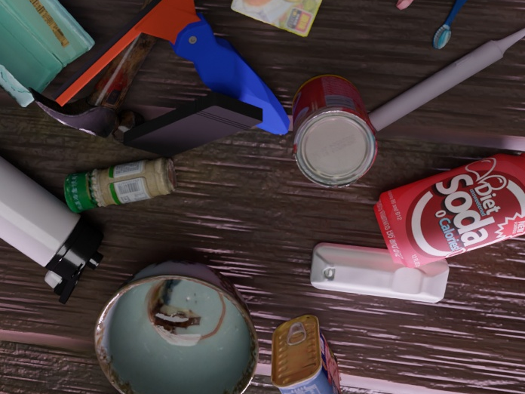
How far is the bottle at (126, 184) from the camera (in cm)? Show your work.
Edges: (63, 195), (175, 174)
Actual size ≈ 11.4 cm
Size in pixels = √((175 − 63)² + (195 − 174)²) = 114 px
Focal length ≈ 690 px
Depth = focal length × actual size ÷ size in pixels = 690 × 11.4 ÷ 114 = 69.0 cm
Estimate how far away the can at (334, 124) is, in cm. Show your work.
Edges: (334, 75), (334, 187)
Actual size ≈ 9.8 cm
Size in pixels = 187 − 75 = 112 px
Depth = focal length × actual size ÷ size in pixels = 690 × 9.8 ÷ 112 = 60.4 cm
